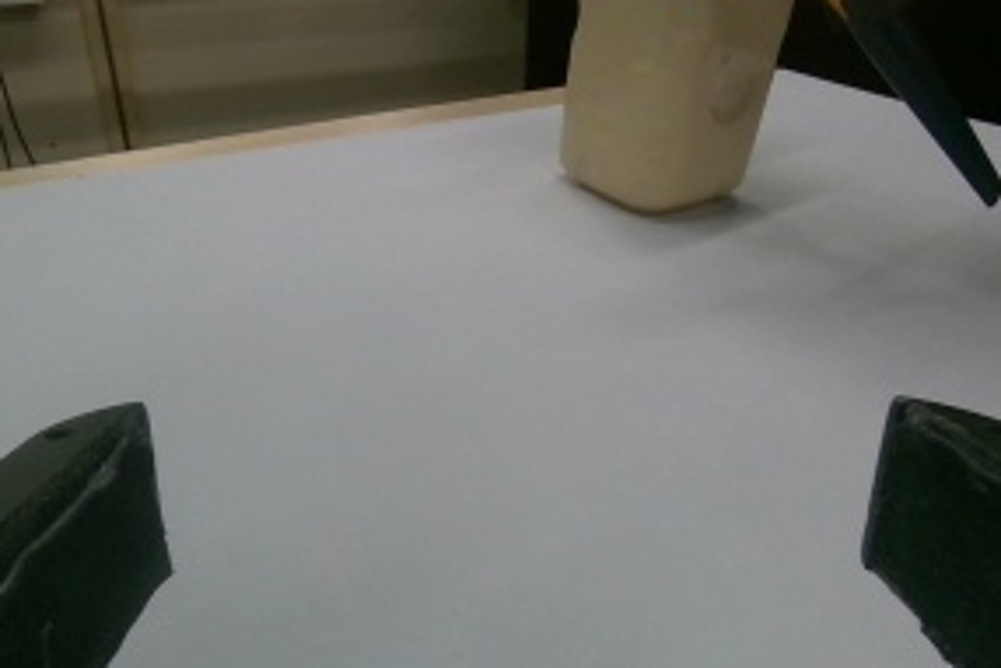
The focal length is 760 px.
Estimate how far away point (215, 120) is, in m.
1.54
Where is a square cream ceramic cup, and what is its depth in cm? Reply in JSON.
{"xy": [677, 40], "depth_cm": 33.8}
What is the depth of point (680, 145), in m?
0.37
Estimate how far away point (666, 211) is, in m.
0.39
